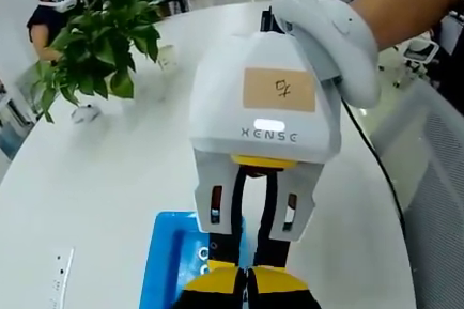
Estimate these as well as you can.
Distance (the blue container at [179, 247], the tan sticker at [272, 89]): 297 mm
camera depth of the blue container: 311 mm
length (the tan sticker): 26 mm
